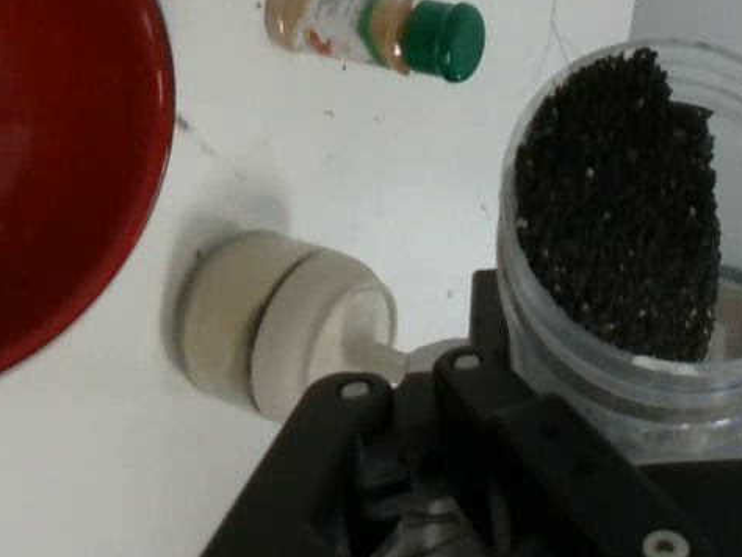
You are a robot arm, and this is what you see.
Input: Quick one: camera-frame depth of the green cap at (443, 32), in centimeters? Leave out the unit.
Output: 40.9
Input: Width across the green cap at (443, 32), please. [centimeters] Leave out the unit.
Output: 3.7
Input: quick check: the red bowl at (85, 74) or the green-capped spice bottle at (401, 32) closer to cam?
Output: red bowl
